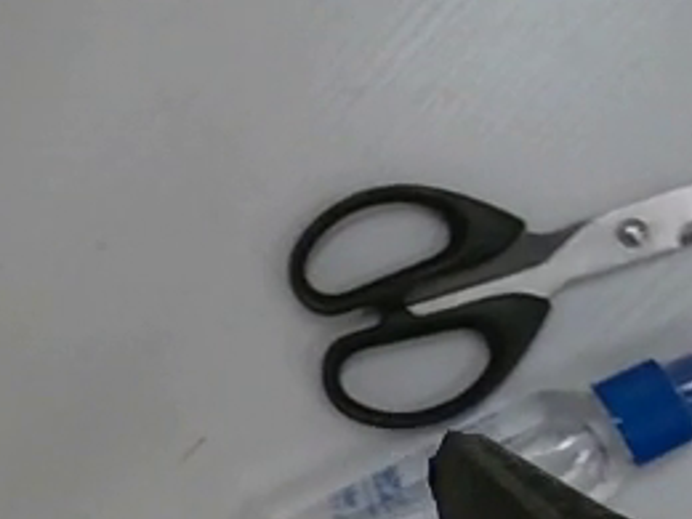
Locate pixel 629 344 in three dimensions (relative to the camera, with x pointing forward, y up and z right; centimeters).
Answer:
(27.8, -2.2, 7.1)

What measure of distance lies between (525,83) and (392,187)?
43 millimetres

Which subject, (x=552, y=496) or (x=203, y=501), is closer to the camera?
(x=552, y=496)

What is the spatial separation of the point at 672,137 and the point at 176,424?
0.151 metres

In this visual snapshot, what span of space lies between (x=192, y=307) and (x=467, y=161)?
0.085m

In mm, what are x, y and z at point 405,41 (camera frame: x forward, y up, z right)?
(290, 58, 15)

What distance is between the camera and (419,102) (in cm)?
28.8

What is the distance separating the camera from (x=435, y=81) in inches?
11.34

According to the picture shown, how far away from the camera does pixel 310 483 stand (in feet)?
0.942

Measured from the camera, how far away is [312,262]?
0.289 metres

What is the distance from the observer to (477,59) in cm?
28.7

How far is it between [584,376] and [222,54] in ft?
0.431

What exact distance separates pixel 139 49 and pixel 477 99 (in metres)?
0.096

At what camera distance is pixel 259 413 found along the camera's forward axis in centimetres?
29.0

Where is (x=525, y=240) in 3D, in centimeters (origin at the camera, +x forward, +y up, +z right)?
(28.0, 0.4, 4.5)

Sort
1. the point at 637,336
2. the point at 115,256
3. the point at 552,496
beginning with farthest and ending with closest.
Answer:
1. the point at 115,256
2. the point at 637,336
3. the point at 552,496

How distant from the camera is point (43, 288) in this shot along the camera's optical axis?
0.301 meters

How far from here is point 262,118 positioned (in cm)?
29.4

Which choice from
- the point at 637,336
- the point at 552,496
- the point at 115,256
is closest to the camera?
the point at 552,496

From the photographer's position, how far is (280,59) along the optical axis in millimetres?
294

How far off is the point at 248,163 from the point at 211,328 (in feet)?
0.156

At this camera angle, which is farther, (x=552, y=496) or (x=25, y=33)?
(x=25, y=33)
